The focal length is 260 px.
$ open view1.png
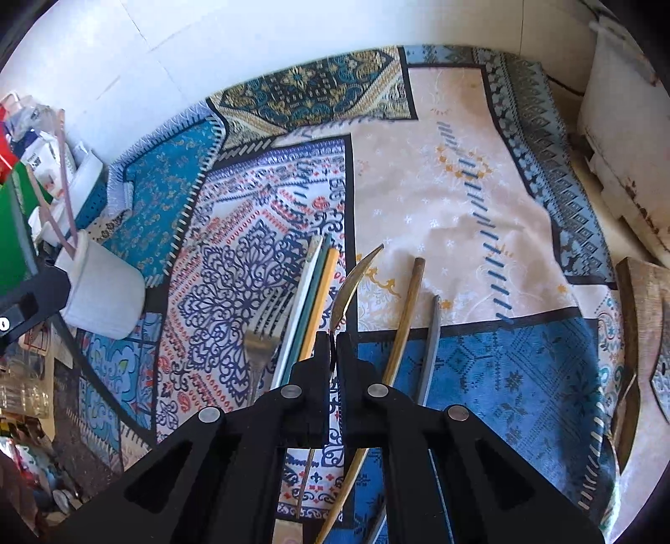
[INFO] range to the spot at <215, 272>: 20.9 cm
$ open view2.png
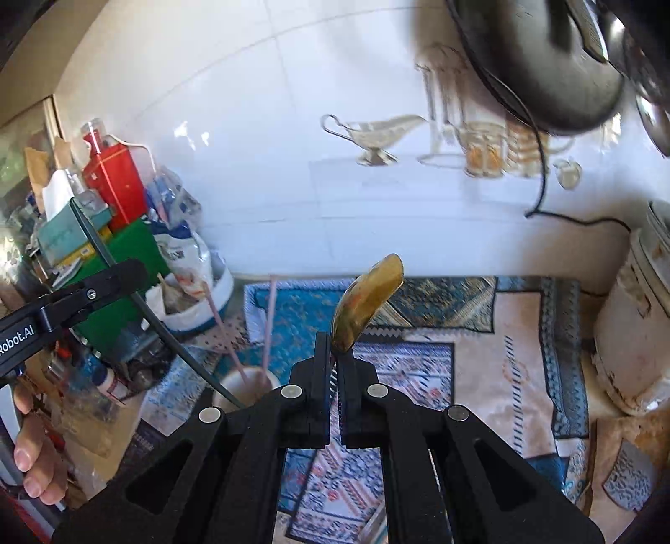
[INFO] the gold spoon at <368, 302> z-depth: 9.9 cm
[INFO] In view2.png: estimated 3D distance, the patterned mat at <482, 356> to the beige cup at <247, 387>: 34.8 cm
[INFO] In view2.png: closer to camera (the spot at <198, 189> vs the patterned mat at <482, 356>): the patterned mat at <482, 356>
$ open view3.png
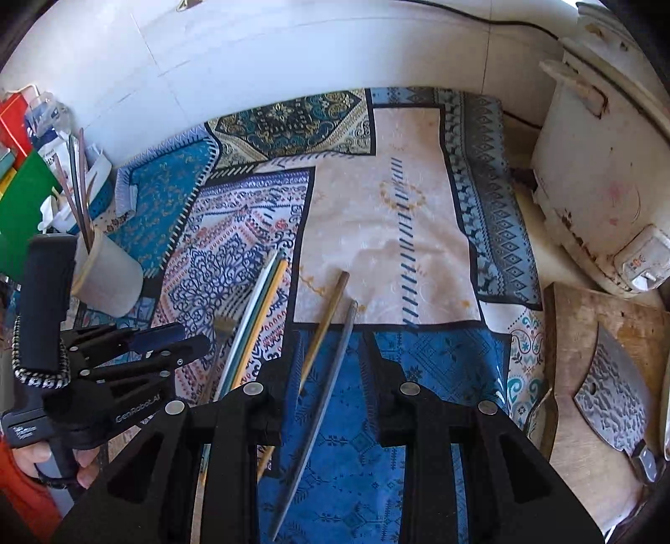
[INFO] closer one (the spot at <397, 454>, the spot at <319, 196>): the spot at <397, 454>
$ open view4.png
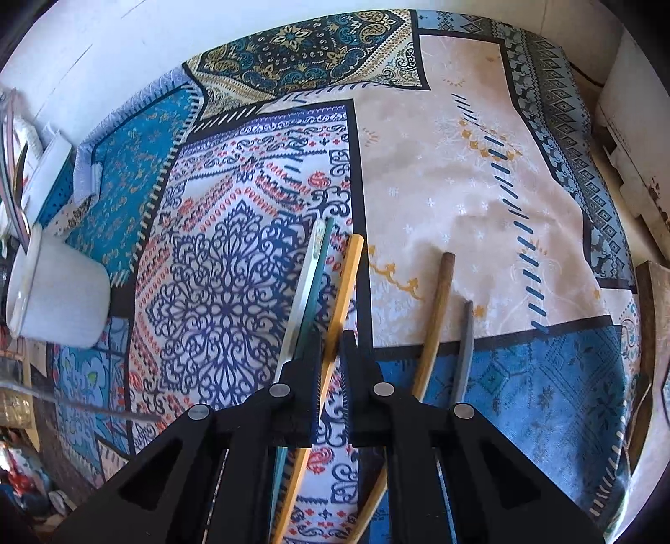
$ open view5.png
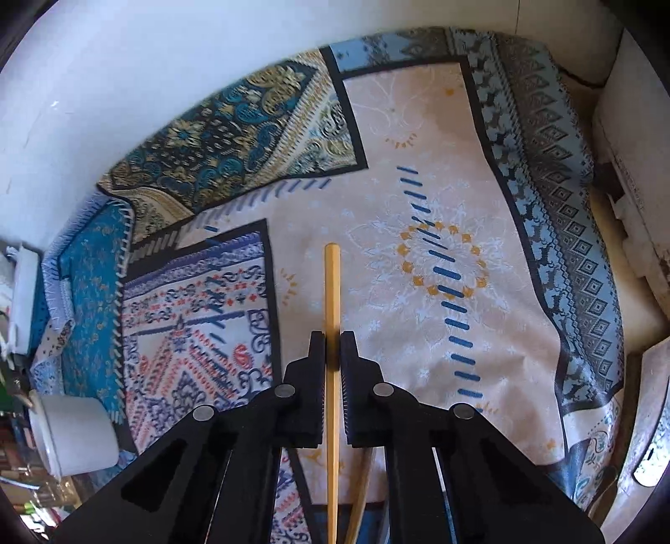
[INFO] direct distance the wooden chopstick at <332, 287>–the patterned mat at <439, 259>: 6.6 cm
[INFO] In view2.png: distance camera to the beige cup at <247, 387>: 30.9 cm
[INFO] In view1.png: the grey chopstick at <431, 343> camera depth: 14.3 cm
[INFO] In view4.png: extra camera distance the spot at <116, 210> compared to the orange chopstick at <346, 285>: 7.2 cm
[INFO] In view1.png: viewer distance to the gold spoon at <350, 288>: 13.4 cm
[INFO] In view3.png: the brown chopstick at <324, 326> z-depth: 21.2 cm
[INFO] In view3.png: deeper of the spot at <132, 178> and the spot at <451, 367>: the spot at <132, 178>
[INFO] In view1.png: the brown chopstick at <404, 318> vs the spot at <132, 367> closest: the brown chopstick at <404, 318>
